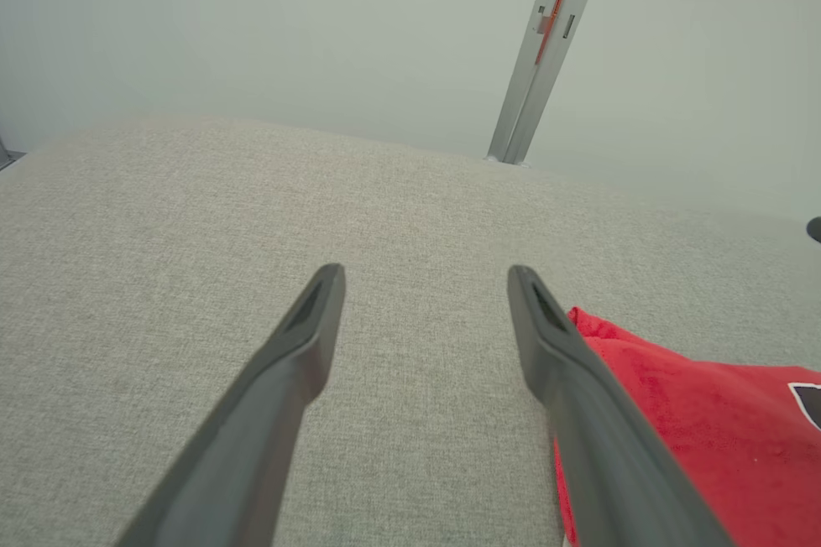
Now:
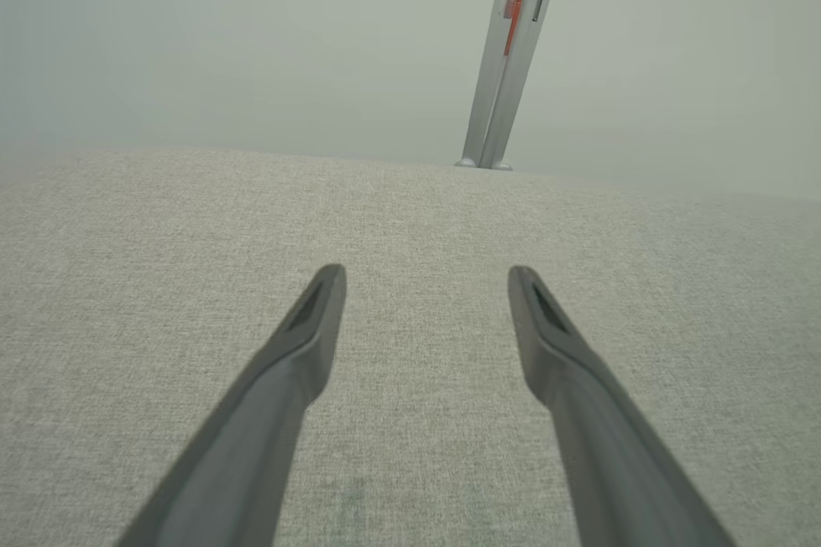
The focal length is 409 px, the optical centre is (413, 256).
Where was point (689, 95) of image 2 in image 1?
[702, 115]
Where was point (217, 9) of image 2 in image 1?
[286, 4]
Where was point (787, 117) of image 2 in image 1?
[794, 143]
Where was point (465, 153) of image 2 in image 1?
[490, 151]
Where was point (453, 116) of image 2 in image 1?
[483, 116]
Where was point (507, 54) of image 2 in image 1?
[537, 65]
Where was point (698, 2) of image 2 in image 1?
[715, 31]
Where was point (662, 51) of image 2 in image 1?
[679, 73]
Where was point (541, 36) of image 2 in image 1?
[570, 51]
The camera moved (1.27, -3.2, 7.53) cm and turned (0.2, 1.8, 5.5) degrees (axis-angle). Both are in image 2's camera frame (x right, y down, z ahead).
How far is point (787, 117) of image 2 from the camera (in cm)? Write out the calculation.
Same point in image 1: (794, 143)
Lens distortion: too large to triangulate
Depth by eye ≈ 70.2 cm
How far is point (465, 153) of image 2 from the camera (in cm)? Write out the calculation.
Same point in image 1: (490, 151)
Lens distortion: small
With the camera's turn undone = (490, 151) rotated by (-0.2, -1.8, -5.5) degrees = (466, 147)
Parallax in y = 147 - 153 = -6 px, too small to triangulate
Depth by eye ≈ 71.7 cm
